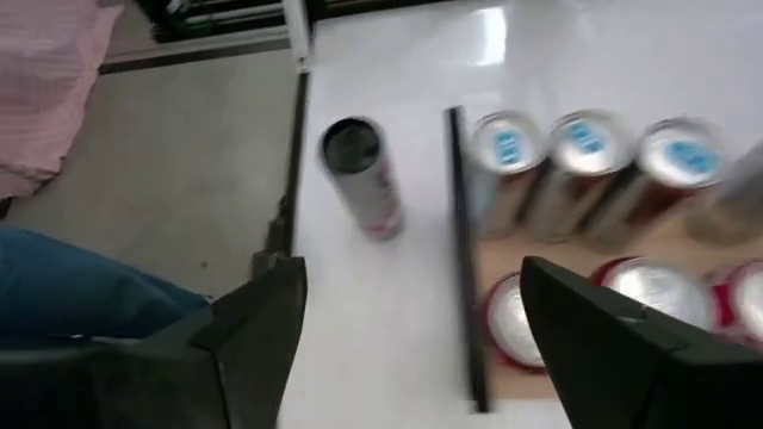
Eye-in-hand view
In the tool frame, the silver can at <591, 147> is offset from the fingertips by thirteen centimetres to the right, one centimetre up and sixteen centimetres forward.
